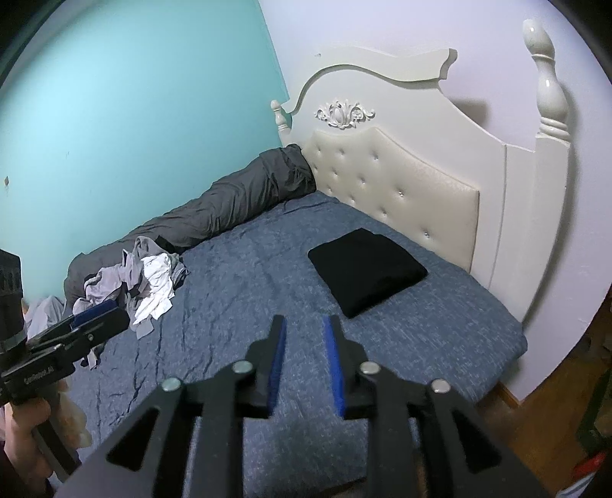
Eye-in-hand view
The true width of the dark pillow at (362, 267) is 22.0 cm.
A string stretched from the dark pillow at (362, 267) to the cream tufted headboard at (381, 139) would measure 37.7 cm.
